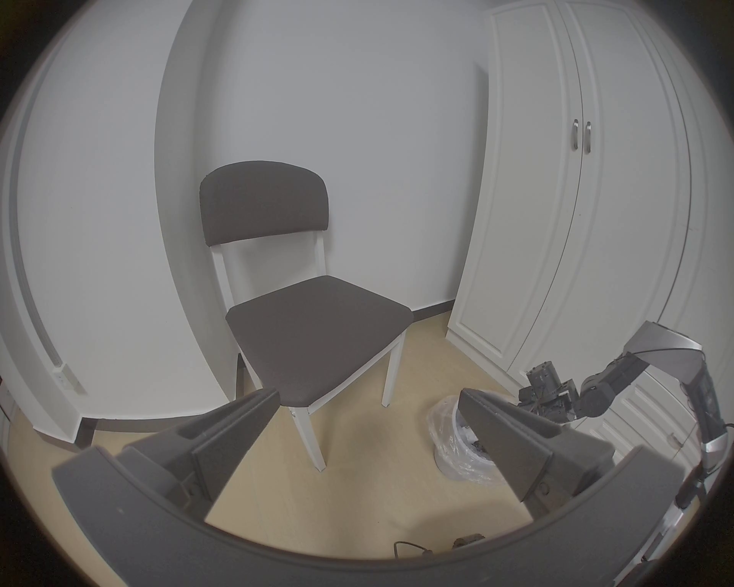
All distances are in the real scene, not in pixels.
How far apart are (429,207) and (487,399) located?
99.1 centimetres

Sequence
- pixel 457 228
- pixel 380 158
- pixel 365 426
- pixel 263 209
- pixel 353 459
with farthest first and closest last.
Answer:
pixel 457 228, pixel 380 158, pixel 365 426, pixel 353 459, pixel 263 209

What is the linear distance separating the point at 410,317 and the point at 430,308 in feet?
2.695

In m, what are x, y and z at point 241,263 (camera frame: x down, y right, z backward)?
(-0.112, -0.449, -0.633)

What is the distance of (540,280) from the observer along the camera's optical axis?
22.95 inches

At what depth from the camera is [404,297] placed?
1104 millimetres

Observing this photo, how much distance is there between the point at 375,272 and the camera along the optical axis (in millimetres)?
937

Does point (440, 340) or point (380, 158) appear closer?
point (380, 158)

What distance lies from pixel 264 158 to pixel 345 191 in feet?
1.017

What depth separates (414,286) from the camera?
1.102 metres

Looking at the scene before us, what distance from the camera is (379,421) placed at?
650mm

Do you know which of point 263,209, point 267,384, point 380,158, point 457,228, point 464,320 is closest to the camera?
point 267,384

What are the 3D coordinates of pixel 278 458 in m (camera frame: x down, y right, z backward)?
(0.525, -0.283, -0.491)

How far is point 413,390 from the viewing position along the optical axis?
782 millimetres

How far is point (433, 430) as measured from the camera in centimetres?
46.0

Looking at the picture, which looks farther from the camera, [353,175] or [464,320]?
[464,320]

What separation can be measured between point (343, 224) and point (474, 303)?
0.702 m

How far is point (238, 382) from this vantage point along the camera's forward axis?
0.660 metres

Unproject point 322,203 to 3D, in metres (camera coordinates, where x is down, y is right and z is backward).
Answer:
(-0.296, -0.145, -0.600)

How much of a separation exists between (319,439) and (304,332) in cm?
44.1

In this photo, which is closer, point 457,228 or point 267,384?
point 267,384

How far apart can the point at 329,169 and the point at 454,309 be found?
0.886 m

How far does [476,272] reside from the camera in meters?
0.843
